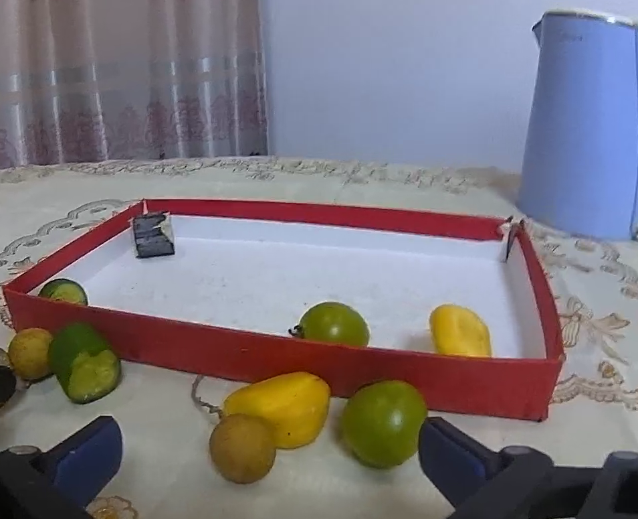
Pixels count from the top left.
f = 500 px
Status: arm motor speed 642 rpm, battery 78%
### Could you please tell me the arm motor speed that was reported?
It is 642 rpm.

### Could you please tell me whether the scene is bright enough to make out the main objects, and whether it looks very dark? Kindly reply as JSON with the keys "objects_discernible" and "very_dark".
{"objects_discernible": true, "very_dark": false}

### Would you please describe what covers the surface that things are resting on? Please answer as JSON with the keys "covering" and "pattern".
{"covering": "cream-coloured tablecloth", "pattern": "decorative floral designs"}

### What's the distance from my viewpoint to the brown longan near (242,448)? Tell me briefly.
About 6.8 inches from the camera.

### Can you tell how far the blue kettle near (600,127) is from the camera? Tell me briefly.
Around 16.8 inches.

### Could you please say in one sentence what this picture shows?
A gripper reaches towards green, yellow and brown fruit-like items in and around a shallow red-edged box with a white inside, with a blue jug-like kettle and a curtain behind.

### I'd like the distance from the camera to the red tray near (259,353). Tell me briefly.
It's about 8.9 inches away.

